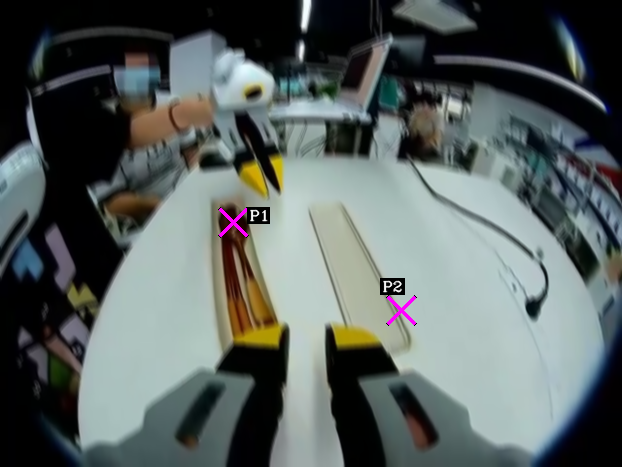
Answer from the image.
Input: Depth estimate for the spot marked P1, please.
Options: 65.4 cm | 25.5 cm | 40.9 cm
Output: 25.5 cm
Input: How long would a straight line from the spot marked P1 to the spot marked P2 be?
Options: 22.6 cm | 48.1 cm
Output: 22.6 cm
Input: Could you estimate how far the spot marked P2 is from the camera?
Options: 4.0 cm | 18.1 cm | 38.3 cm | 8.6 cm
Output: 18.1 cm
